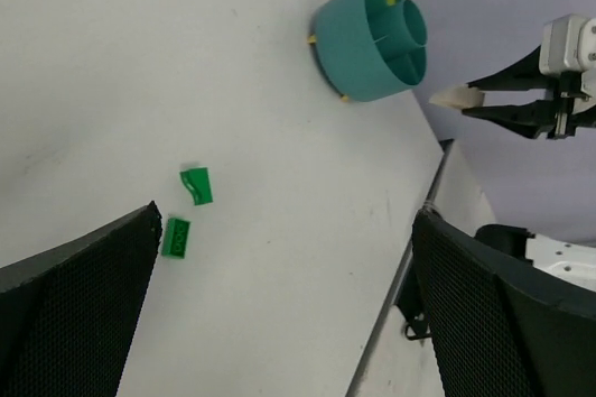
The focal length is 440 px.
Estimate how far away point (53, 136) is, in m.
0.313
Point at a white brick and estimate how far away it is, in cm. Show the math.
Location: (454, 97)
Endpoints: (431, 103), (484, 93)
Size in pixels = sqrt((484 - 431)**2 + (103 - 93)**2) = 54 px
Physical size ~ 5.5 cm
Depth = focal length * physical size / size in pixels = 440 * 5.5 / 54 = 44.8 cm
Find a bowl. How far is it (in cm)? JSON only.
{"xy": [375, 37], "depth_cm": 53.8}
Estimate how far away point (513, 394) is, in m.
0.076
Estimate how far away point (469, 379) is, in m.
0.096
